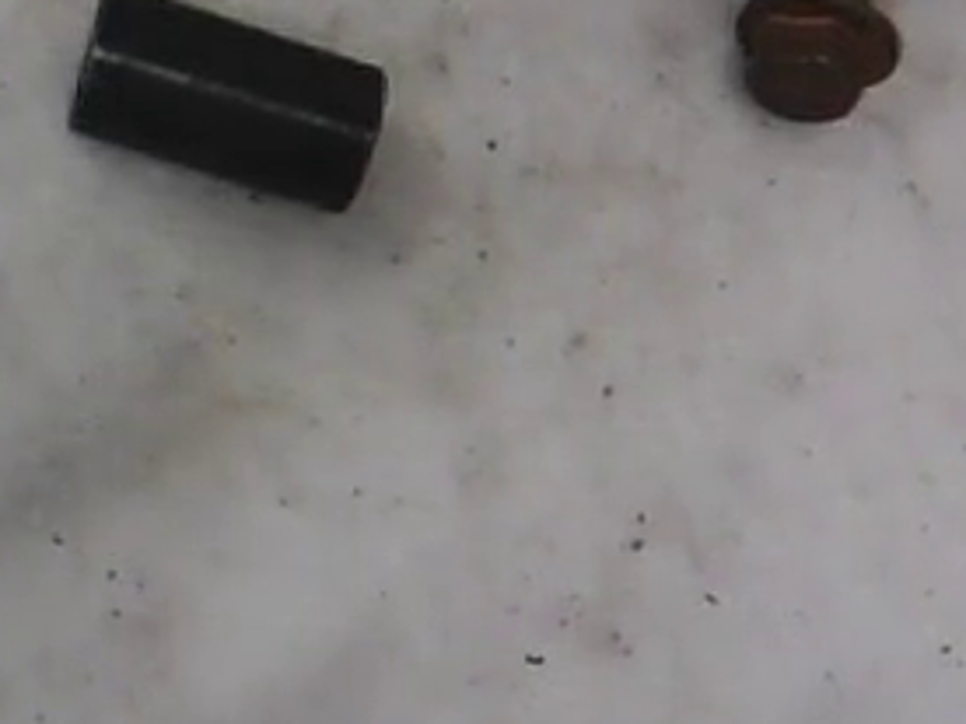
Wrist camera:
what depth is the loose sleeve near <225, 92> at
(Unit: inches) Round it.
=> about 8 inches
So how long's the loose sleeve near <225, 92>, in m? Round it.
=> about 0.03 meters
